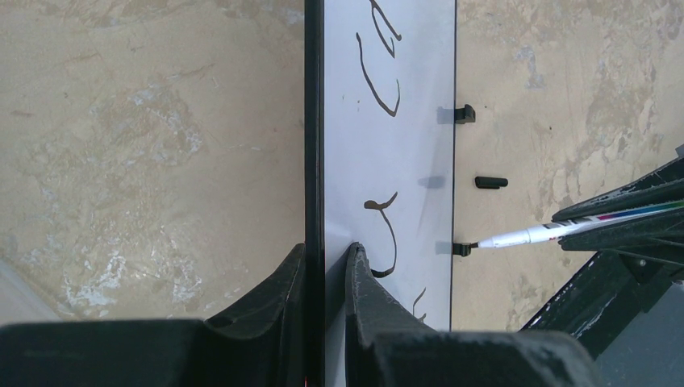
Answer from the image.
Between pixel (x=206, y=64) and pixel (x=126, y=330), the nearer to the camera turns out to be pixel (x=126, y=330).
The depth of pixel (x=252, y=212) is 0.344 m.
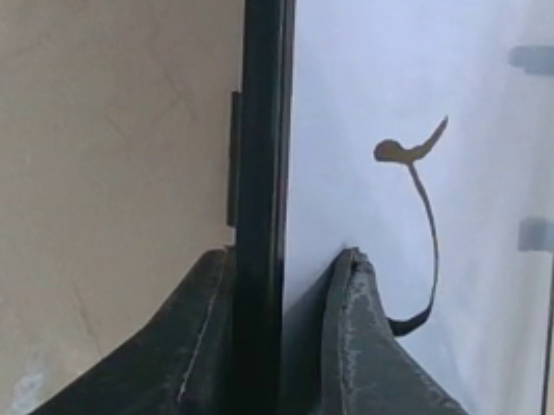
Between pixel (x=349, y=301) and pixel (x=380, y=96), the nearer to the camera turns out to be pixel (x=349, y=301).
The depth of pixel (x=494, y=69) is 0.226 m.
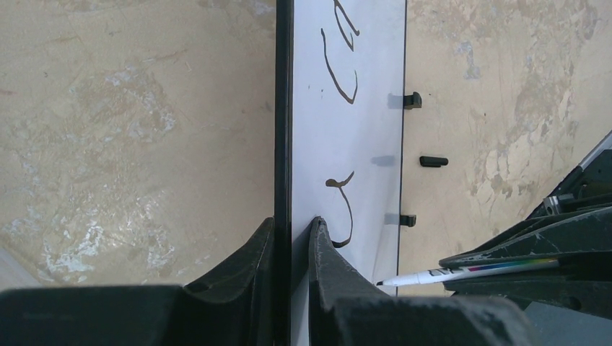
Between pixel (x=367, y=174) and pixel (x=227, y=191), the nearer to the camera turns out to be pixel (x=367, y=174).
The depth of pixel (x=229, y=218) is 0.342 m.
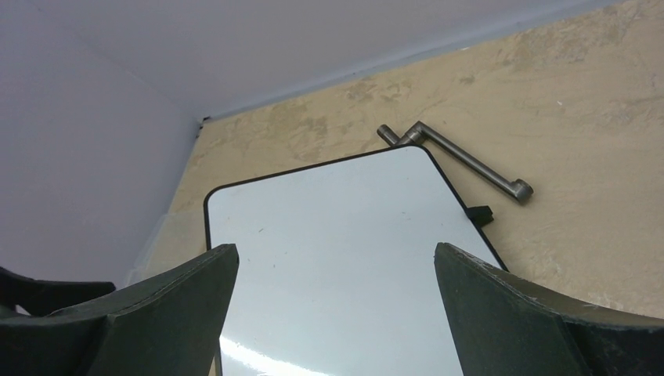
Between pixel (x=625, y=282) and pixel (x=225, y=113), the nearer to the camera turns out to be pixel (x=625, y=282).
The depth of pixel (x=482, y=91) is 0.493 m.
